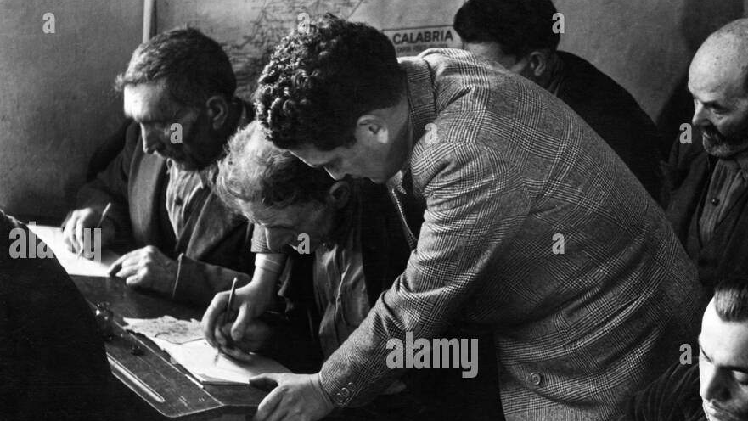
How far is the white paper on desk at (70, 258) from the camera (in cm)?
321.1
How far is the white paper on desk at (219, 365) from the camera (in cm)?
301.0
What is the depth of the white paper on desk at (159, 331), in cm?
314.5
